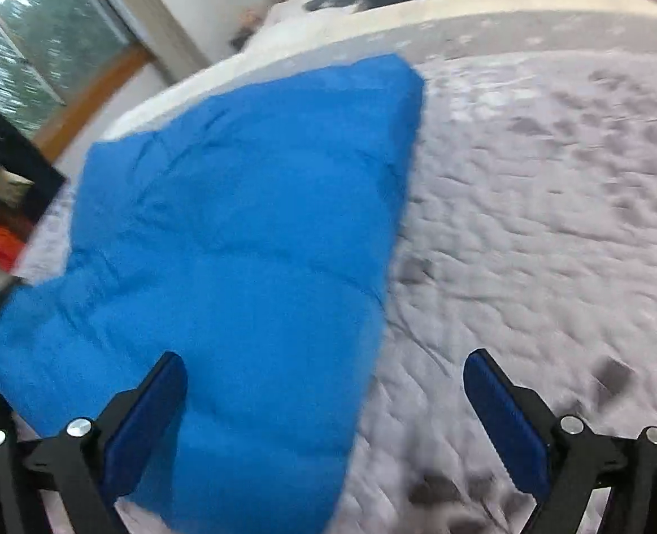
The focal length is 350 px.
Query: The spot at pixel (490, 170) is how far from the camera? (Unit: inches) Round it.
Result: 9 in
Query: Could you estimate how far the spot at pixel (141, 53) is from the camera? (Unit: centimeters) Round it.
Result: 166 cm
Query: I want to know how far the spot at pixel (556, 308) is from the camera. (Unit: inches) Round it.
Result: 6 in
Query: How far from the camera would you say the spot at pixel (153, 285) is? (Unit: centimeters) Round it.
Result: 14 cm
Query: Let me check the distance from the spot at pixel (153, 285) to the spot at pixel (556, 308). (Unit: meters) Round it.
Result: 0.20 m
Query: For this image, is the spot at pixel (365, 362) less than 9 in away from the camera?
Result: Yes
